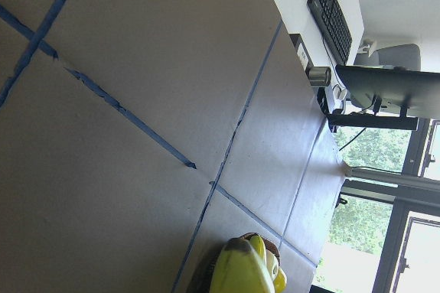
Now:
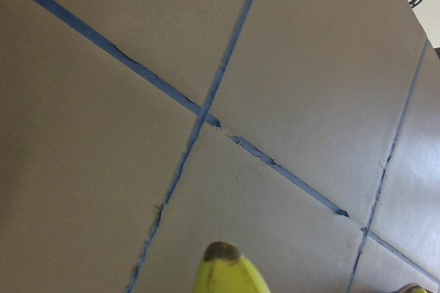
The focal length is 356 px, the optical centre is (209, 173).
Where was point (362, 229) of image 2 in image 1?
[210, 183]
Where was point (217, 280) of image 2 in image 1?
moved
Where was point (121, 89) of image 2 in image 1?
out of view
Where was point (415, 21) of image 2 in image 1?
[272, 1]
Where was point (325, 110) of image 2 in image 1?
[177, 64]
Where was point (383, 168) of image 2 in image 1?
[234, 130]
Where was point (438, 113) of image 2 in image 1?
[288, 89]
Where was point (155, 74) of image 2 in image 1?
out of view
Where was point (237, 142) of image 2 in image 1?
[77, 77]
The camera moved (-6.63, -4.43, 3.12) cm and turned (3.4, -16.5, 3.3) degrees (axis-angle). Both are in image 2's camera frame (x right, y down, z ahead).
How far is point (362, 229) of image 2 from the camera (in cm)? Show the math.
Same point in image 1: (210, 183)
Lens distortion: small
With the camera's turn undone = (210, 183) rotated by (-3.4, 16.5, -3.3) degrees = (317, 202)
Shift in x = 317 - 362 = -45 px
Pixels from centre = 317 - 209 = 108 px
Depth = (focal length · move right - pixels from centre · move ahead) / shift = (356 · (-6.63) - 108 · 3.12) / (-45) = (-2360.28 - 336.96) / (-45) = -2697.24 / (-45) = 59.9 cm
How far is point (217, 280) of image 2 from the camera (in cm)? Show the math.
Same point in image 1: it moved, so can't triangulate
Depth by eye ≈ 12.4 cm
